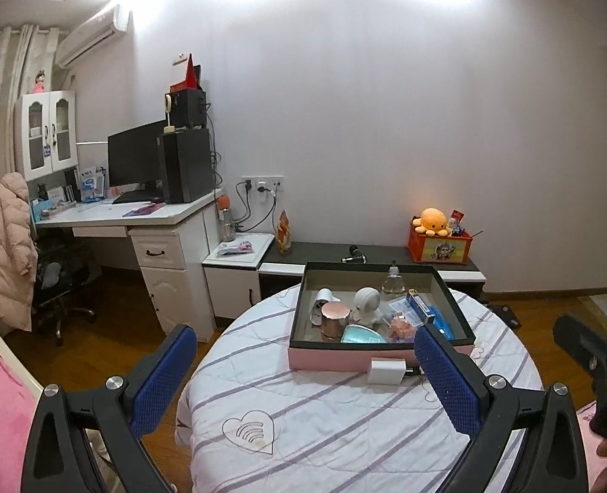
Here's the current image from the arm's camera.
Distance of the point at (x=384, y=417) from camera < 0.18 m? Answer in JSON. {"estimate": false}
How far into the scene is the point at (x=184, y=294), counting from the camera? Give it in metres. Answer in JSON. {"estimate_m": 1.2}
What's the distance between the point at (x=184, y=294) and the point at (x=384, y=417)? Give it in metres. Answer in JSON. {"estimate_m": 1.1}
